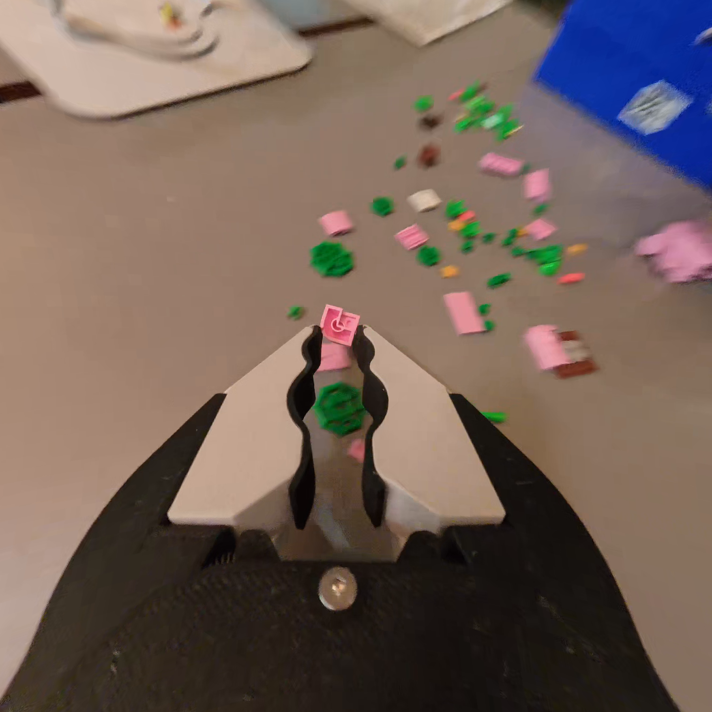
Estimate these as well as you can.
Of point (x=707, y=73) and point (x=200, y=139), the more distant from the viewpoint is point (x=707, y=73).
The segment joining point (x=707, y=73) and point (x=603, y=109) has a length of 8.3 cm.
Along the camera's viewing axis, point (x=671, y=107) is 37.0 cm out.
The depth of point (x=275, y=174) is 24.7 cm.
